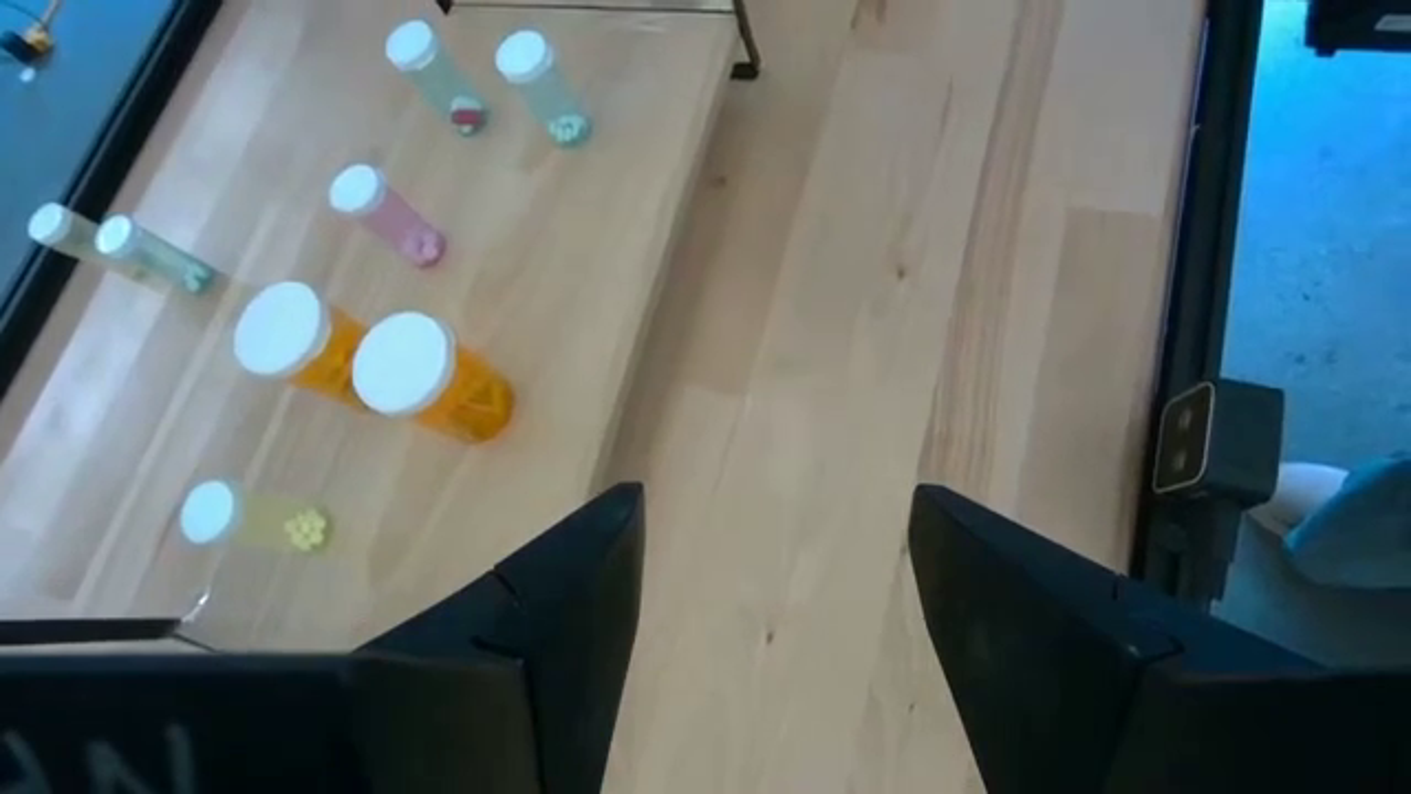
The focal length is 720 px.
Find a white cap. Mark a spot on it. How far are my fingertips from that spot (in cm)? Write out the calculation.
Where the fingertips would meet: at (778, 528), depth: about 11.0 cm
White cap: at (404, 362), depth: about 29.9 cm
Forward = object depth - fingertip depth = 29.9 - 11.0 = 18.9 cm
Right of the fingertips: about -13.9 cm
Down from the fingertips: about -3.6 cm
Distance = sqrt(forward^2 + right^2 + down^2) = sqrt(18.9^2 + (-13.9)^2 + (-3.6)^2) = 23.7 cm
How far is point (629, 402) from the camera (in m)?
0.394
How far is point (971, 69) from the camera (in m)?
0.414
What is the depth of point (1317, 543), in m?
0.881
